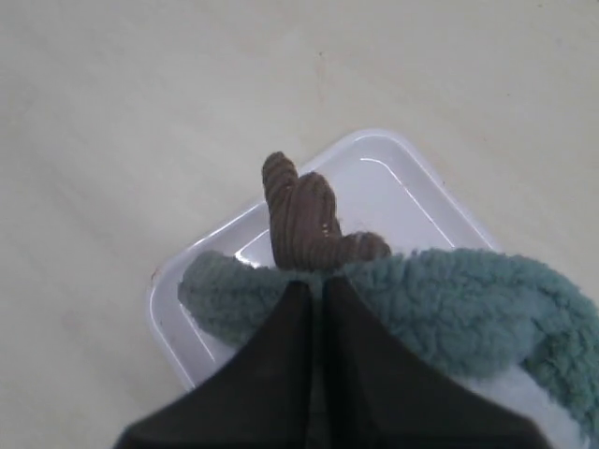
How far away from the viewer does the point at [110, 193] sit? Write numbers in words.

Thirty centimetres.

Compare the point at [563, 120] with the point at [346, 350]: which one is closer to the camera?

The point at [346, 350].

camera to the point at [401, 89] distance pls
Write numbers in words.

Thirty-one centimetres.

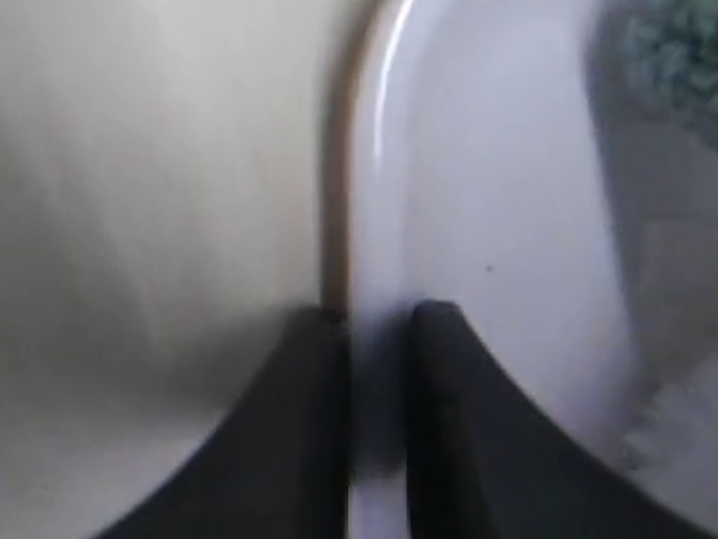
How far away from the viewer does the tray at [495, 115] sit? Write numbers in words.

Twelve centimetres.

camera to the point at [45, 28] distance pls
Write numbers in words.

Ten centimetres.

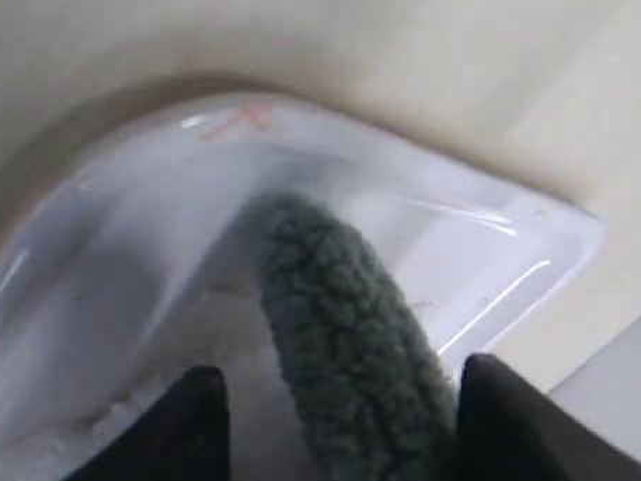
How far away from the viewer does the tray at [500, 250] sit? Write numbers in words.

Twenty-two centimetres.

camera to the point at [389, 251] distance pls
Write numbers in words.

Eighteen centimetres.

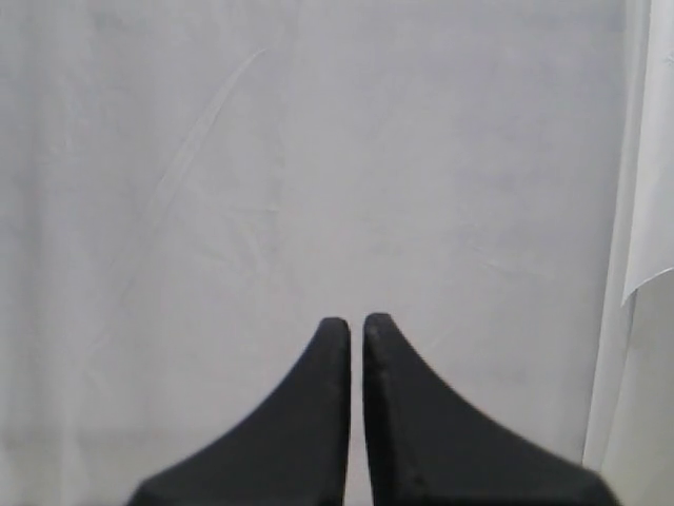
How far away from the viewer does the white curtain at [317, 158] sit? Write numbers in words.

Seventy-three centimetres.

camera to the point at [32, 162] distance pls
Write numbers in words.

Seventy-two centimetres.

